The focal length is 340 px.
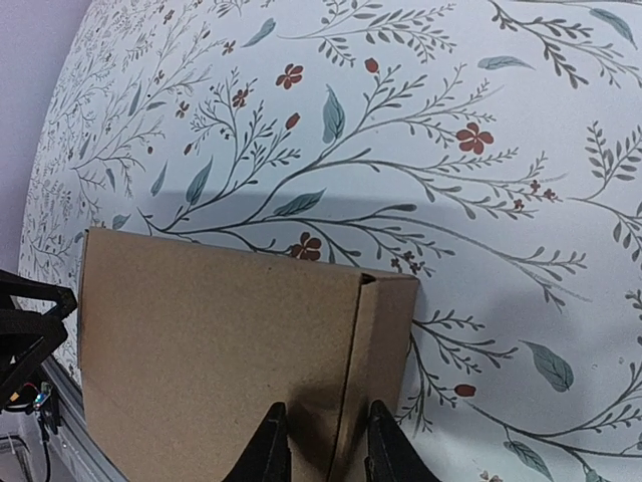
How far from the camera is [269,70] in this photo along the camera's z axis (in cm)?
18.2

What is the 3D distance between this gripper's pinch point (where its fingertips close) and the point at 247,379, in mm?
28

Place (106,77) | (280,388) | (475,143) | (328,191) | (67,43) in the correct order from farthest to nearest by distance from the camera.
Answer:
(67,43), (106,77), (328,191), (475,143), (280,388)

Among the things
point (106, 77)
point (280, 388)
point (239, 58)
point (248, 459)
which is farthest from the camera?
point (106, 77)

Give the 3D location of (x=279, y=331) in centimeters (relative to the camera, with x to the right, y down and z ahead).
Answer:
(-1.3, 2.7, 9.7)

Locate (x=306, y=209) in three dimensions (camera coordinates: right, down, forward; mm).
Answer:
(-8, -14, 160)

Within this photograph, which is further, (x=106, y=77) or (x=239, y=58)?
(x=106, y=77)

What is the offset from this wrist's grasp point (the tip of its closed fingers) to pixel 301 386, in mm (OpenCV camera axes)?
(-7, -10, -1)

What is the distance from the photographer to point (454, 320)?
123 millimetres

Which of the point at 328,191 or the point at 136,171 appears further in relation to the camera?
the point at 136,171

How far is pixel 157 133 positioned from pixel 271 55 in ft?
0.358

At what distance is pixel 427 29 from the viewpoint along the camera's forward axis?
138 millimetres

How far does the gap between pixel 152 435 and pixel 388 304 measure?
12.4 centimetres

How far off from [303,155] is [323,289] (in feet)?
0.297

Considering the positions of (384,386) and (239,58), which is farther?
(239,58)

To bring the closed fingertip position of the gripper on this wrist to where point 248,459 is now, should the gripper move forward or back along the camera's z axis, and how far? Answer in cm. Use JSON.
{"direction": "back", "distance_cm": 3.0}

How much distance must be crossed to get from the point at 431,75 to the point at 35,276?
0.533 metres

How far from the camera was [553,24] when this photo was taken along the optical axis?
0.357 feet

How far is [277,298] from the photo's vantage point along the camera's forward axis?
0.099 m

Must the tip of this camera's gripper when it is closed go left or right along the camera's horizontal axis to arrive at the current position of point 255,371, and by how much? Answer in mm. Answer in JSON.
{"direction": "left", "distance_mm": 22}

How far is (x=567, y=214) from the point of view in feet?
0.346

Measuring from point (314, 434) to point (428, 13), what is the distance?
0.183 metres

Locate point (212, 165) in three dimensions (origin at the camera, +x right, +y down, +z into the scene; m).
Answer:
(-0.066, -0.044, 0.195)

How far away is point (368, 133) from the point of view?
0.148 metres

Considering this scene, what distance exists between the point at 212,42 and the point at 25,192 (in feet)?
1.699

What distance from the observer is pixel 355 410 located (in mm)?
85

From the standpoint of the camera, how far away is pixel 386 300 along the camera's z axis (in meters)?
0.096
